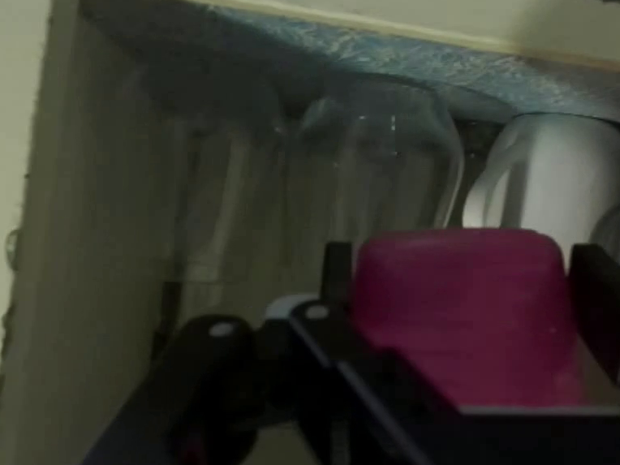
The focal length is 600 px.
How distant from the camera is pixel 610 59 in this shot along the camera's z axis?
206 millimetres

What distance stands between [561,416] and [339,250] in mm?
73

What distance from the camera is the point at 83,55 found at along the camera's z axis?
22.7cm

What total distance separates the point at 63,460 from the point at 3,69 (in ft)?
0.548

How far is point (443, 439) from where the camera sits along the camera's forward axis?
8.0cm

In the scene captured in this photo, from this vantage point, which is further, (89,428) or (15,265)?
(89,428)

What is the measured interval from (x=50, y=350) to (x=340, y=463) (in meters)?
0.158

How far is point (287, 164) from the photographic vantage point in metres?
0.297

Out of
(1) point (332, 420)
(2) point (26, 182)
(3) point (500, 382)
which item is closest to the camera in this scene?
(1) point (332, 420)

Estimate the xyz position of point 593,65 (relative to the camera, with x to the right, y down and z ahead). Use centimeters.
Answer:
(10.4, -6.1, 21.0)

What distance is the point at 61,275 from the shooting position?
0.228 meters

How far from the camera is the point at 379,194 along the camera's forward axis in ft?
0.942

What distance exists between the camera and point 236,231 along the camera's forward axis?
0.301 metres

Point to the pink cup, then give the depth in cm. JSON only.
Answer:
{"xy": [465, 316], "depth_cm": 14.9}

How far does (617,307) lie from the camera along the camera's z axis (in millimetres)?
130

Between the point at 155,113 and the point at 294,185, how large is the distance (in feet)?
0.256

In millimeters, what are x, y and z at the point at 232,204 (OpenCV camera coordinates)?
(-38, -14, 298)

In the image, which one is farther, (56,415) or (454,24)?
(56,415)
